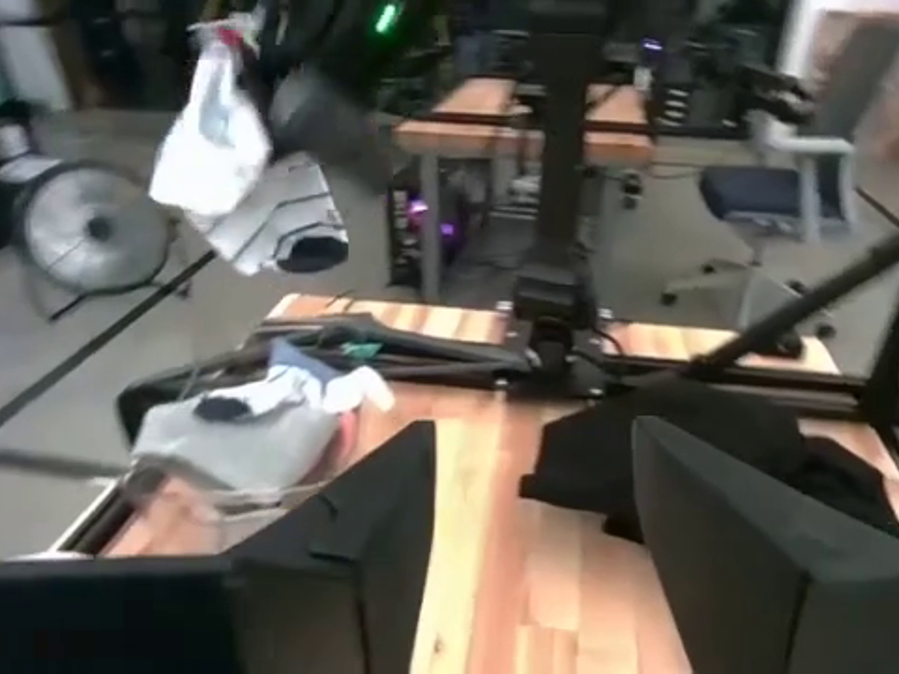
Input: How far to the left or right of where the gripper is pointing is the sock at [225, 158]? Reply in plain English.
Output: Should be 13.8 cm left.
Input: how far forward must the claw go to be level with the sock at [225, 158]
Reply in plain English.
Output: 20.9 cm more.
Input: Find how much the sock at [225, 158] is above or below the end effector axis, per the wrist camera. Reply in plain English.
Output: Moving 4.0 cm up aligns it.
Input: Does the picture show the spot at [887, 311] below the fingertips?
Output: No.
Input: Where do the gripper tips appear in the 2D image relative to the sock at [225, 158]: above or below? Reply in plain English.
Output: In the 2D image, the gripper tips are below the sock at [225, 158].
